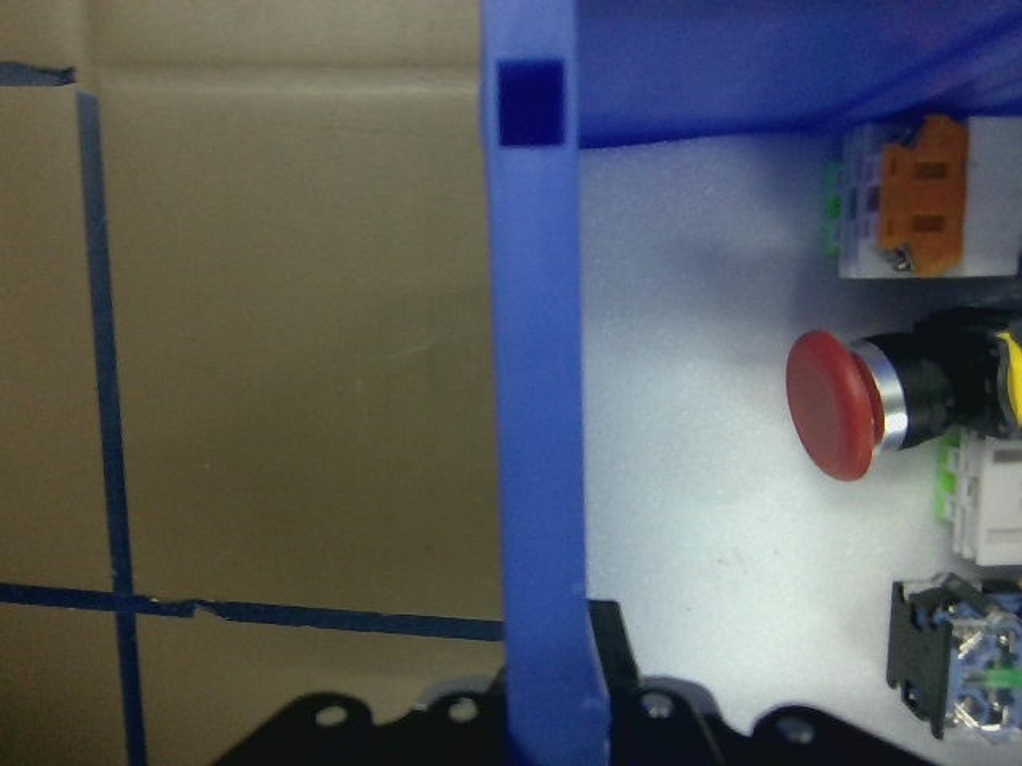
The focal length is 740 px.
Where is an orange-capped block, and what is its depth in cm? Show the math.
Position in the image: (917, 200)
Opposite edges: (928, 115), (928, 276)
Size in the image = 276 - 115 = 161 px
Actual size ≈ 5.1 cm
Depth = focal length · actual size / size in the image = 740 · 5.1 / 161 = 23.4 cm
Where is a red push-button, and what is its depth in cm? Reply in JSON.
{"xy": [839, 404], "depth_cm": 23.8}
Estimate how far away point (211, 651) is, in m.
0.35
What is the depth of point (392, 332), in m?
0.32
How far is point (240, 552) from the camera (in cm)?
34.2
